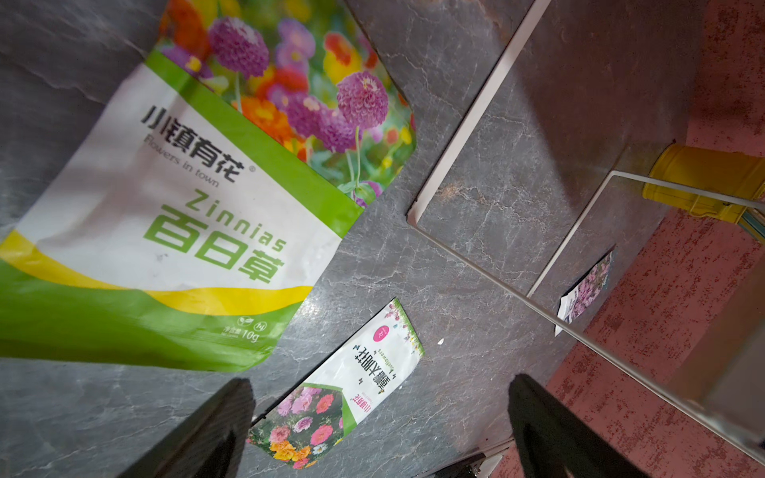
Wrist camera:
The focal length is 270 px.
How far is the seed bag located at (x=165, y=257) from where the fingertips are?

10.5 cm in a straight line.

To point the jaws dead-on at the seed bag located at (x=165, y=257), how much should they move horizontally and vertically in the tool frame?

You'd move 9.3 cm left and 2.7 cm up.

